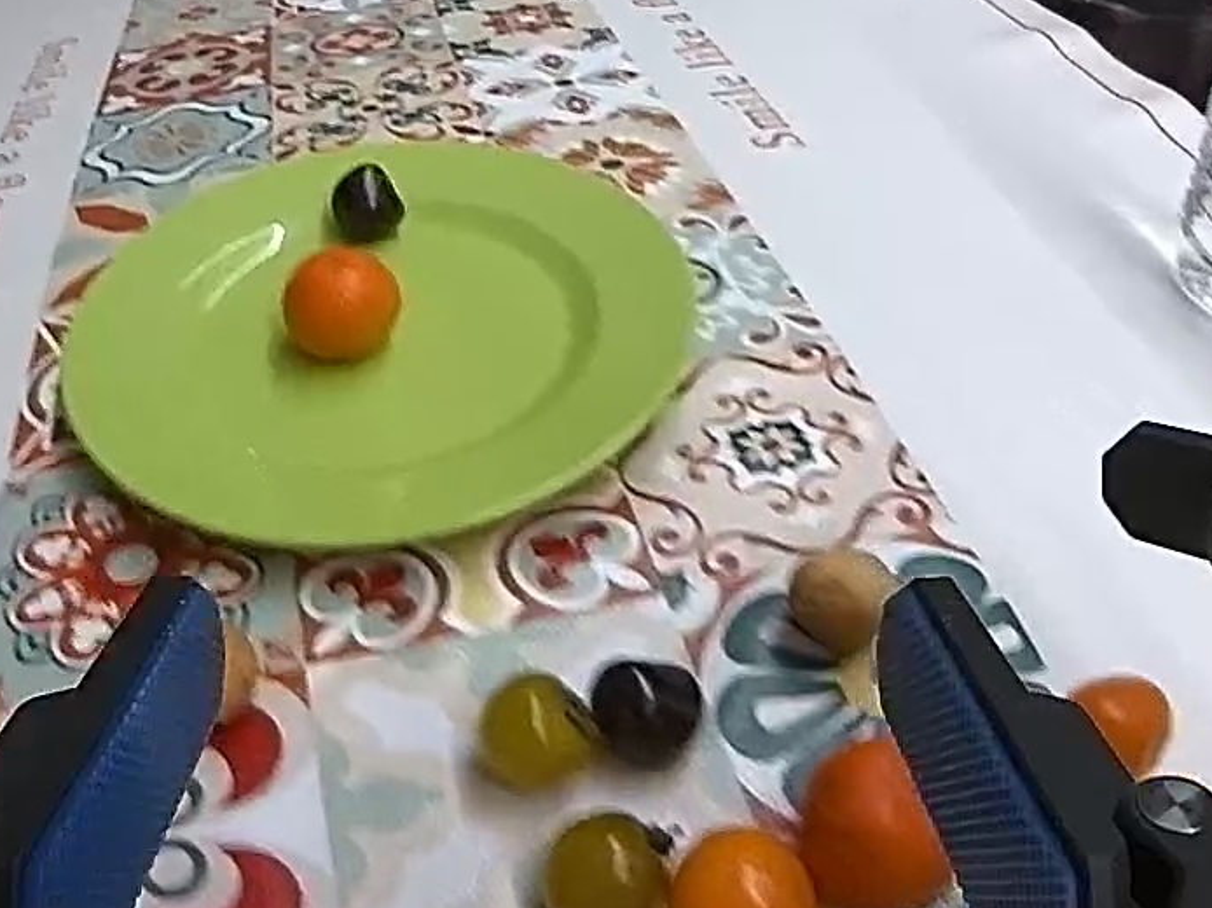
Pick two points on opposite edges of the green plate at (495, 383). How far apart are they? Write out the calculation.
Actual span ~ 21.4 cm
Opposite edges: (60, 377), (698, 314)
Span in pixels = sqrt((698 - 60)**2 + (377 - 314)**2) = 641 px
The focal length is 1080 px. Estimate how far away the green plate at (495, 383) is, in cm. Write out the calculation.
Depth = focal length * actual span / span in pixels = 1080 * 21.4 / 641 = 36.1 cm
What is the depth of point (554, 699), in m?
0.233
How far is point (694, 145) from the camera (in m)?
0.487
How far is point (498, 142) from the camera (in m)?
0.489
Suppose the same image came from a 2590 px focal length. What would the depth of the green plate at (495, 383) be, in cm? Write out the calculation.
Depth = focal length * actual span / span in pixels = 2590 * 21.4 / 641 = 86.5 cm
